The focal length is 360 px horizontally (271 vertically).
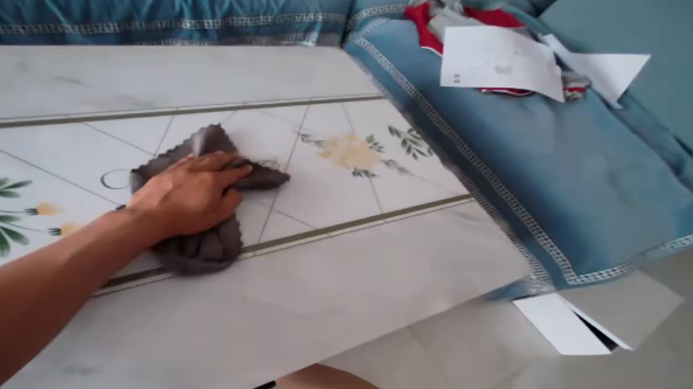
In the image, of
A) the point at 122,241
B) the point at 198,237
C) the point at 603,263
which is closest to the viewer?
the point at 122,241

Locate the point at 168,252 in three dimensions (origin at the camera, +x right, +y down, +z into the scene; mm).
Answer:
(-175, 73, 327)

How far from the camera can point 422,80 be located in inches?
38.47

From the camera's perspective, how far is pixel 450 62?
0.97 metres

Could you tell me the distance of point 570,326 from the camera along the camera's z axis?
1.30m

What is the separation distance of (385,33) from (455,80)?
10.18 inches

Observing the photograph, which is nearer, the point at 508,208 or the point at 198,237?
the point at 198,237

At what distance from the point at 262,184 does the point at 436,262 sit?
257 mm

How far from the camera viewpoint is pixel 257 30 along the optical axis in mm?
928

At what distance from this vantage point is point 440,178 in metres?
0.61

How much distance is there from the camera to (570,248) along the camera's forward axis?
828 millimetres

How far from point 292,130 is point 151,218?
0.29m

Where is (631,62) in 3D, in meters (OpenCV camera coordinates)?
(0.662, -0.394, 1.132)

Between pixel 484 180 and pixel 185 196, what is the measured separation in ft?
2.36

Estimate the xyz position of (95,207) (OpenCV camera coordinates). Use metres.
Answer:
(-0.257, 0.013, 0.339)

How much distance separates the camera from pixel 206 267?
323mm

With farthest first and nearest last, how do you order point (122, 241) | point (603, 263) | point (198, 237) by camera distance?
point (603, 263) > point (198, 237) > point (122, 241)

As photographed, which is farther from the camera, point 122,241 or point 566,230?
point 566,230

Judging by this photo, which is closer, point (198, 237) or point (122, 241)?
point (122, 241)

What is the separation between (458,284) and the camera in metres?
0.47

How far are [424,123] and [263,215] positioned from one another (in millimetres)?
676

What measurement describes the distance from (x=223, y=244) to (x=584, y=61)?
1088mm

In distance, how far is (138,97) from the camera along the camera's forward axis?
47.1 cm
